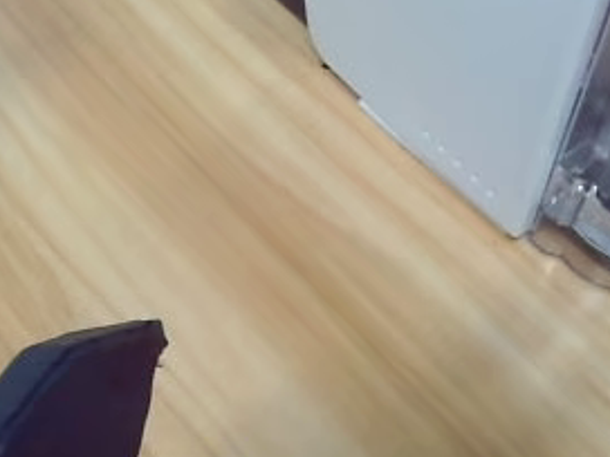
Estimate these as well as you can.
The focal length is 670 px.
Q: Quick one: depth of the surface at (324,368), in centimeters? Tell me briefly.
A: The estimated depth of the surface at (324,368) from the camera is 30.4 cm.
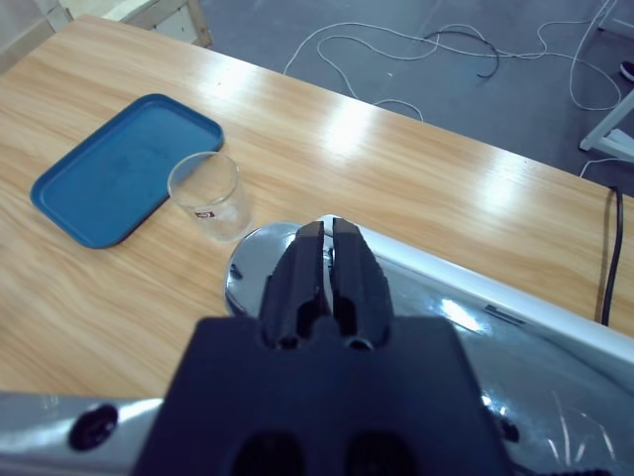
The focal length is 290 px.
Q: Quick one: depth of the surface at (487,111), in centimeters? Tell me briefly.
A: The estimated depth of the surface at (487,111) from the camera is 149.0 cm.
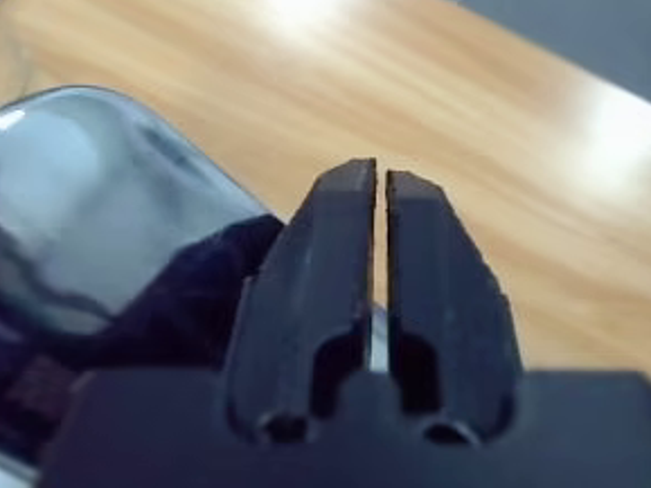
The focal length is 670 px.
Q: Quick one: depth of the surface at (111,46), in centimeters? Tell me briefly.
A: The estimated depth of the surface at (111,46) from the camera is 44.2 cm.
